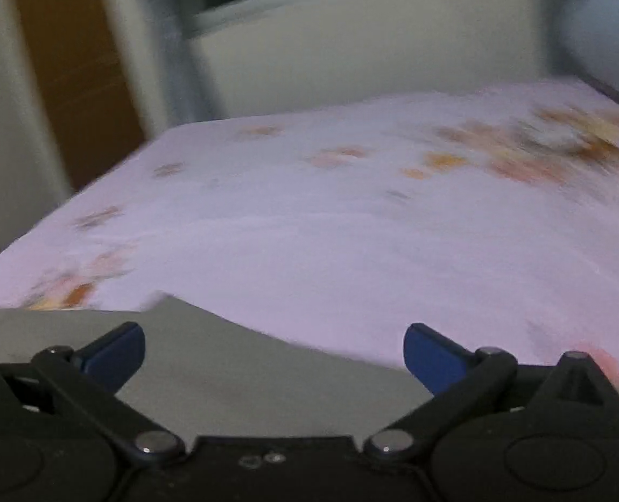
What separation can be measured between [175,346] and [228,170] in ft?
1.65

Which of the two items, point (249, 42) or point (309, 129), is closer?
point (309, 129)

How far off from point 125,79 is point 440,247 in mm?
1988

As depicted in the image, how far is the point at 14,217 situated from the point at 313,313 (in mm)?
2339

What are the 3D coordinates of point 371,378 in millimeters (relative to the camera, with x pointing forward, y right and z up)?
(280, 46, -93)

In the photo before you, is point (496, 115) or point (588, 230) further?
point (496, 115)

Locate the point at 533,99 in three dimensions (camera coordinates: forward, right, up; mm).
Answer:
(816, 554, 359)

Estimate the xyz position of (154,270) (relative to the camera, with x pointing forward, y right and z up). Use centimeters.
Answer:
(49.4, -20.1, -2.7)

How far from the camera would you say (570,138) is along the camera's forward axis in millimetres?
573

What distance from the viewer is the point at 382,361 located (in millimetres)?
290

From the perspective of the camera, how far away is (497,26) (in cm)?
135.1

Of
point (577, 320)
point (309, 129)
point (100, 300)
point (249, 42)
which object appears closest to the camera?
point (577, 320)

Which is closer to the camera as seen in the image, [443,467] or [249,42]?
[443,467]

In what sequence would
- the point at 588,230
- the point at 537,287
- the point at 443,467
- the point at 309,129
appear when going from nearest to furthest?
the point at 443,467 < the point at 537,287 < the point at 588,230 < the point at 309,129

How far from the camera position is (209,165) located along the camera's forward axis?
832 millimetres

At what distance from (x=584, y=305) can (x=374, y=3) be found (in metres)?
1.58

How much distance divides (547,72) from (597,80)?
0.57 metres

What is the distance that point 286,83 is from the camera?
1678mm

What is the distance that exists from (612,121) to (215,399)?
0.85 metres

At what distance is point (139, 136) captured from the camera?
1.97m

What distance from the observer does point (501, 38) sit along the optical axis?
4.498 ft

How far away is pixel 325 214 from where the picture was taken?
0.52 m

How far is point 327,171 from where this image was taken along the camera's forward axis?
0.65 metres
